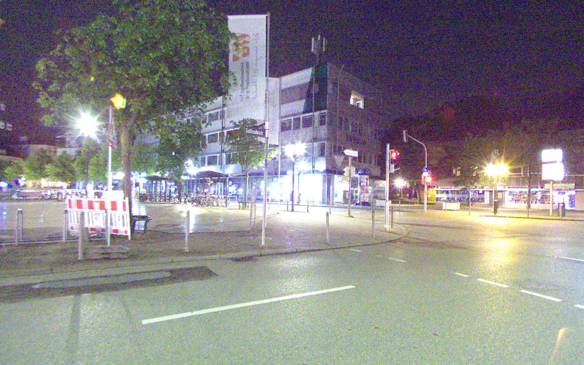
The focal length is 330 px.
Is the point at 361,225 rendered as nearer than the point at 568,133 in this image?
Yes

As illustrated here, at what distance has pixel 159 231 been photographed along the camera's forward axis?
9.79 meters

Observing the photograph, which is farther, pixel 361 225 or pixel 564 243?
pixel 361 225

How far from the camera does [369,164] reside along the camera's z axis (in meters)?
45.9

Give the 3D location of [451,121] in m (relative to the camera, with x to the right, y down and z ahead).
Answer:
(32.20, -11.90, 66.24)

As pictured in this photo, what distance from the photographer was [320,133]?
3857 centimetres

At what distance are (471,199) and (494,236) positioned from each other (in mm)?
44730

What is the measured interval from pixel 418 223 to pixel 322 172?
79.4 feet

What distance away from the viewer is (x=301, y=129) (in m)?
40.5

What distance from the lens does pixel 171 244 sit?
26.2 feet

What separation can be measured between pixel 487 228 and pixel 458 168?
3530 cm

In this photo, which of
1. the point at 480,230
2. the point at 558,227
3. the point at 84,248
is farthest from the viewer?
the point at 558,227

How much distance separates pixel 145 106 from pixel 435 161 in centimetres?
5232

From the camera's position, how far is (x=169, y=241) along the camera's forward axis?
8313mm

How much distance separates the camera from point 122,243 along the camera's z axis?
6780mm

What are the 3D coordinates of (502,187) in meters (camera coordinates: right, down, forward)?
(31.24, 0.68, 48.38)

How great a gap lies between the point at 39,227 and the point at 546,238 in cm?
1675

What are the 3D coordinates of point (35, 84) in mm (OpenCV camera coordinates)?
(-6449, -2375, 8303)

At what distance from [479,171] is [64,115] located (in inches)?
1257

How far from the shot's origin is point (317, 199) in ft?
132

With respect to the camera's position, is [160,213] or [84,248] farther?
[160,213]

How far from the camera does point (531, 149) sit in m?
37.7

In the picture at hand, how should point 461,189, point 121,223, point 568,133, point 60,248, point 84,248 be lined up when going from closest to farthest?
1. point 84,248
2. point 60,248
3. point 121,223
4. point 568,133
5. point 461,189
